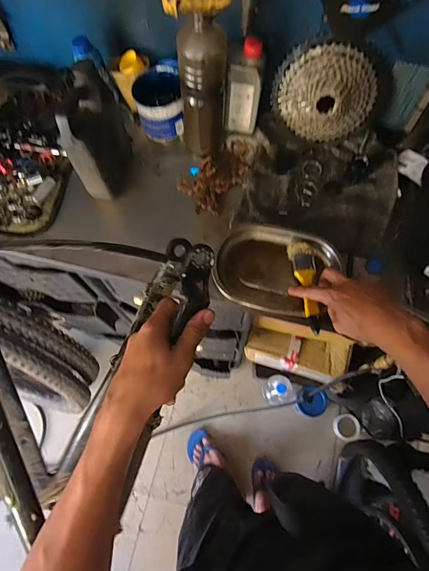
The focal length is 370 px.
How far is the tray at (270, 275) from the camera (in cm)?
63.7
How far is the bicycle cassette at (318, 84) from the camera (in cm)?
65.8
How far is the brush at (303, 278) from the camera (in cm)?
60.9
